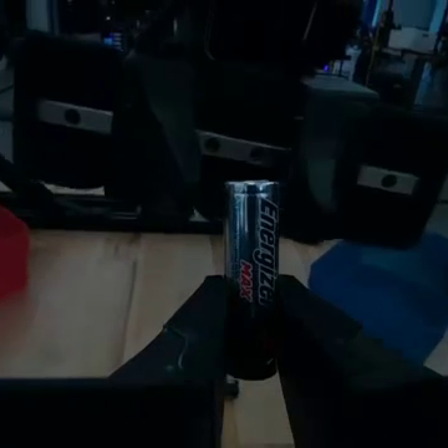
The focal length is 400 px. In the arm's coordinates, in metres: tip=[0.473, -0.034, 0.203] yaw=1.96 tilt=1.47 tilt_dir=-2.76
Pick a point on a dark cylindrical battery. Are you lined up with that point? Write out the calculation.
Dark cylindrical battery: pixel (250, 237)
Where the gripper would land if lowered vertically: (247, 294)
Gap right in the image ≈ -0.002 m
Gap up in the image ≈ -0.008 m (as if seen from straight overhead; perspective puts the point's pixel above the landing spot)
Image right, in the arm's axes = (cos(yaw), sin(yaw)) = (cos(1.96), sin(1.96)) = (-0.379, 0.925)
Image up, in the arm's axes = (-sin(yaw), cos(yaw)) = (-0.925, -0.379)
Move = gap right × image right + gap up × image up = -0.002 × (-0.379, 0.925) + (-0.008) × (-0.925, -0.379) = (0.008, 0.001) m
New position = tip + move = (0.473, -0.034) + (0.008, 0.001) = (0.481, -0.033) m
Distance to move = √(0.008² + 0.001²) = 0.008 m
Lined up (within 0.02 m)? 0.008 < 0.02, so yes
